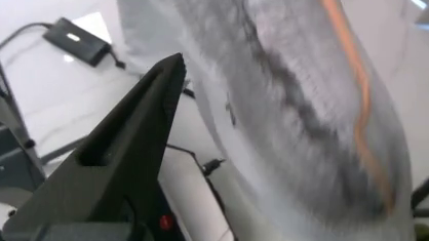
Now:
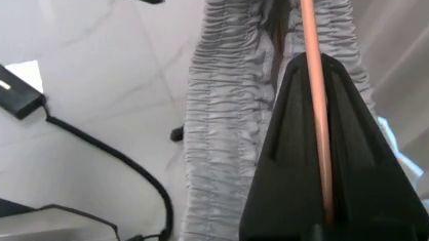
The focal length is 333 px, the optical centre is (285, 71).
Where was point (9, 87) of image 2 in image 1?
[78, 39]
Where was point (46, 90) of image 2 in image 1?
[112, 39]
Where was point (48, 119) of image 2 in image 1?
[117, 64]
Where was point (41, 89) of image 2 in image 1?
[107, 39]
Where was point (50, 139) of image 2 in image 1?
[124, 82]
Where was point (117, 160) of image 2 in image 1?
[184, 95]
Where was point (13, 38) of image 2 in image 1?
out of view
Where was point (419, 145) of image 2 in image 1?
out of view
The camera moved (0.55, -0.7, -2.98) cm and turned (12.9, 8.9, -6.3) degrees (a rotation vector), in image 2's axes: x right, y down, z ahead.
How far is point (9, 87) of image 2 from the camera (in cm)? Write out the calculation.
Match in image 1: (78, 39)
Lens distortion: too large to triangulate
Depth ≈ 107.0 cm
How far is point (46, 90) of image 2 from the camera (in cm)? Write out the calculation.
Match in image 1: (112, 39)
Lens distortion: small
Corrected for the turn = (112, 39) rotated by (-12.9, -8.9, 6.3) degrees = (41, 91)
Disparity in x = 41 - 46 = -5 px, too small to triangulate
Depth ≈ 113.1 cm
